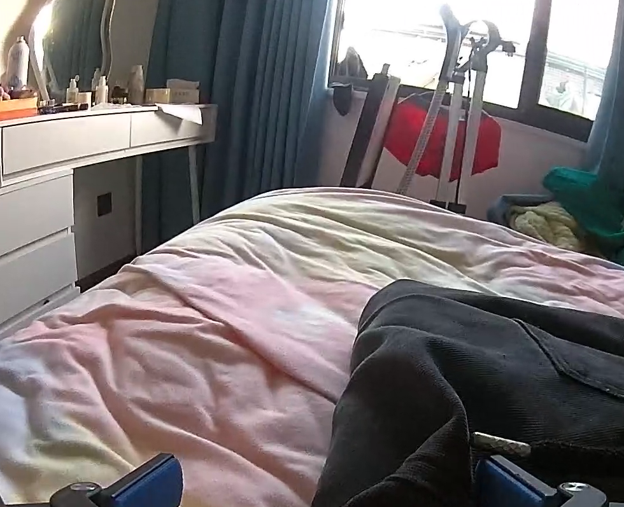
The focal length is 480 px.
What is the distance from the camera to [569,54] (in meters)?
1.76

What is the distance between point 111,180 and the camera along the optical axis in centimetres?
216.5

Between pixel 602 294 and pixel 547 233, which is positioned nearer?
pixel 602 294

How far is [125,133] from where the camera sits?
1.56m

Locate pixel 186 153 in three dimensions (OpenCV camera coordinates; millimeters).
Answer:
(-590, -489, 2190)

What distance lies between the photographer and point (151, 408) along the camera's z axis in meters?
0.29

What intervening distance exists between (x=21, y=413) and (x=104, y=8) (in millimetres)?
1948

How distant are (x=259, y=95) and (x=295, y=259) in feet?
5.53

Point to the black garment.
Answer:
(547, 387)

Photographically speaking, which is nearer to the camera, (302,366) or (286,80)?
(302,366)

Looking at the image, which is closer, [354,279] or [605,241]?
[354,279]

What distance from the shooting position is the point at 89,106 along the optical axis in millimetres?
1527

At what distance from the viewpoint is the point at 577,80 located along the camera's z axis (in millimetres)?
1773

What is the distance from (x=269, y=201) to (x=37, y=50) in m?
1.29

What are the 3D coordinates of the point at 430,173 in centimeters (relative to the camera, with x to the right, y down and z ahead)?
(38.1, -26.8, 152.0)

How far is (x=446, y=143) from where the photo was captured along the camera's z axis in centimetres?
146.3

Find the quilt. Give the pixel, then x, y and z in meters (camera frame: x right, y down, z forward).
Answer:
[172, 362], at (-0.102, 0.076, 0.331)

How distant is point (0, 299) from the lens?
3.735 ft

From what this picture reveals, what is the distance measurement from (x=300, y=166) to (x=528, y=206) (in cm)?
98.8
